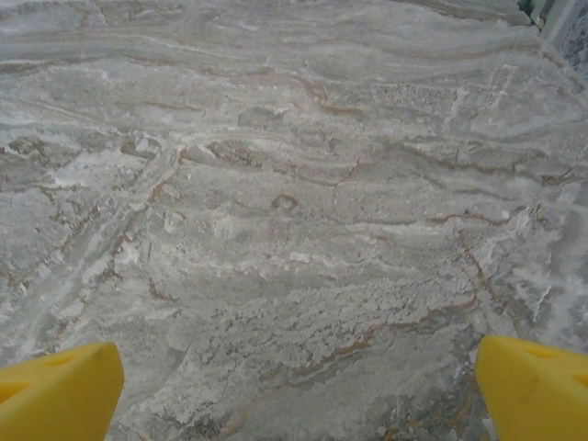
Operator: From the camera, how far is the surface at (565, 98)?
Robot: It's roughly 0.256 m from the lens.
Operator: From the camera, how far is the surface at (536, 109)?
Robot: It's roughly 0.249 m from the lens.
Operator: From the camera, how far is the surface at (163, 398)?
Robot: It's roughly 0.144 m from the lens.
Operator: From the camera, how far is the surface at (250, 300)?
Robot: It's roughly 0.169 m from the lens.
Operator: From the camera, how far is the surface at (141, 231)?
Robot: It's roughly 0.192 m from the lens.
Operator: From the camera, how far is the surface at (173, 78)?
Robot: It's roughly 0.269 m from the lens.
